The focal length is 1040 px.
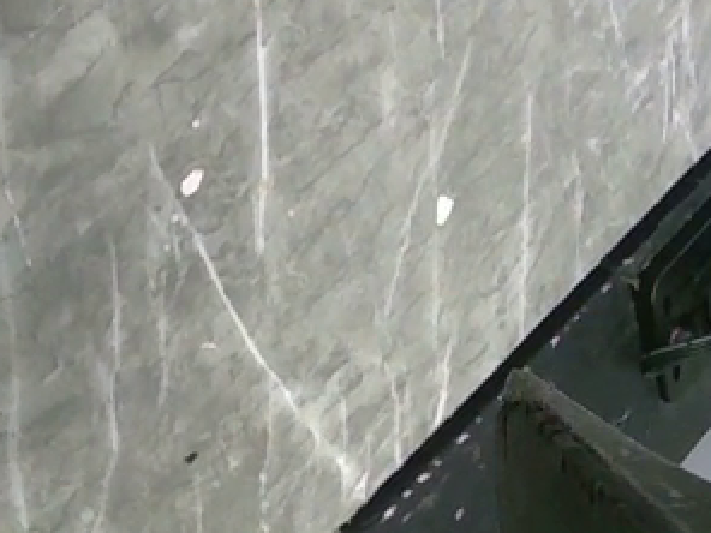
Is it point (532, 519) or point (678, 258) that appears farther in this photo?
point (678, 258)

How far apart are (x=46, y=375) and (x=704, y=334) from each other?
1.077ft

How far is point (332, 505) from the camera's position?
338mm

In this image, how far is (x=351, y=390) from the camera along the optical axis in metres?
0.335

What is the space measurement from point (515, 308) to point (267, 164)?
0.456 ft

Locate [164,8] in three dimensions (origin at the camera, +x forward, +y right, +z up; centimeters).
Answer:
(25.9, -4.8, 6.5)

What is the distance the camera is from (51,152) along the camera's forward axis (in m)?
0.242

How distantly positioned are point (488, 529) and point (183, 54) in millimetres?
231

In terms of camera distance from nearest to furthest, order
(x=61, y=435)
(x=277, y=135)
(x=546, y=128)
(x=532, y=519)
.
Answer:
(x=532, y=519), (x=61, y=435), (x=277, y=135), (x=546, y=128)

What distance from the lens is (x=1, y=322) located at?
24.0 cm

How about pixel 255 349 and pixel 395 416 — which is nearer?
pixel 255 349

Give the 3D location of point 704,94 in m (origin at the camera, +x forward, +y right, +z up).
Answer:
(0.473, 0.155, 0.077)

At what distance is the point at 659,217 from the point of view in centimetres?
46.7

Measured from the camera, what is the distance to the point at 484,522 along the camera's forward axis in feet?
1.319

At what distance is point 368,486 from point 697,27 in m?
0.251

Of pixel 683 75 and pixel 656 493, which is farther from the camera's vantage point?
pixel 683 75

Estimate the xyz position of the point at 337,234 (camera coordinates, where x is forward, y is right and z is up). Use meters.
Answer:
(0.318, -0.006, 0.010)

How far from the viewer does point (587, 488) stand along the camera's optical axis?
0.348 ft

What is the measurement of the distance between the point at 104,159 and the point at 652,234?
280mm

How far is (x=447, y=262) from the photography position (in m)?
0.359

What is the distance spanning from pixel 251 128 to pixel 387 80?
0.056m

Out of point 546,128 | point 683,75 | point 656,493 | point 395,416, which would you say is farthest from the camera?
point 683,75

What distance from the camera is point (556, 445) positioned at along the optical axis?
11.8 cm
